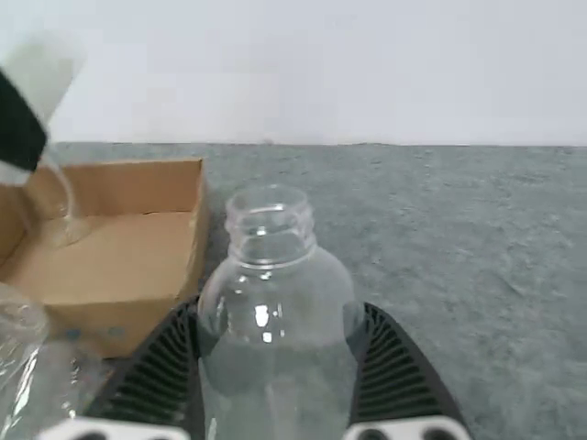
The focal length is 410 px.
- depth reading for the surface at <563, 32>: 40.8 cm
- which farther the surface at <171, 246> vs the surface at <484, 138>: the surface at <484, 138>
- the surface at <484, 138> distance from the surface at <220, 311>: 46.3 cm
